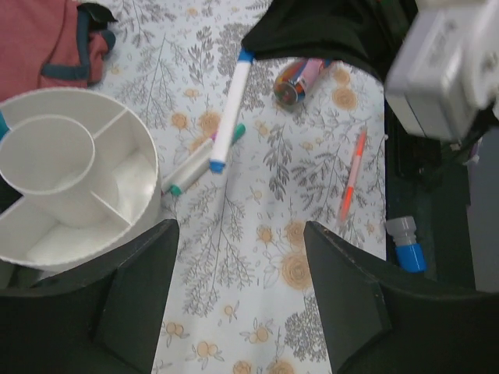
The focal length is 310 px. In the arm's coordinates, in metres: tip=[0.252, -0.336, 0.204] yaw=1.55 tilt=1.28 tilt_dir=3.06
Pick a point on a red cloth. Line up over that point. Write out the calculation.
Red cloth: at (37, 29)
Where the gripper would land: (207, 275)
Gap right in the image ≈ -0.219 m
Gap up in the image ≈ 0.270 m
Image right, in the arm's axes = (cos(yaw), sin(yaw)) = (cos(1.55), sin(1.55)) = (0.021, 1.000)
Image up, in the arm's axes = (-sin(yaw), cos(yaw)) = (-1.000, 0.021)
Move = gap right · image right + gap up · image up = -0.219 · (0.021, 1.000) + 0.270 · (-1.000, 0.021) = (-0.275, -0.213) m
Target = tip + move = (0.252, -0.336) + (-0.275, -0.213) = (-0.023, -0.549) m
Distance to move = √((-0.275)² + (-0.213)²) = 0.348 m
Lined up already (within 0.02 m)? 0.348 ≥ 0.02, so no
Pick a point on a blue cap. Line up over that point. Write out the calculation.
Blue cap: at (411, 261)
Where the gripper would land: (207, 275)
Gap right in the image ≈ 0.236 m
Gap up in the image ≈ 0.020 m
Image right, in the arm's axes = (cos(yaw), sin(yaw)) = (cos(1.55), sin(1.55)) = (0.021, 1.000)
Image up, in the arm's axes = (-sin(yaw), cos(yaw)) = (-1.000, 0.021)
Move = gap right · image right + gap up · image up = 0.236 · (0.021, 1.000) + 0.020 · (-1.000, 0.021) = (-0.015, 0.236) m
Target = tip + move = (0.252, -0.336) + (-0.015, 0.236) = (0.237, -0.100) m
Distance to move = √((-0.015)² + 0.236²) = 0.236 m
Lined up already (within 0.02 m)? 0.236 ≥ 0.02, so no
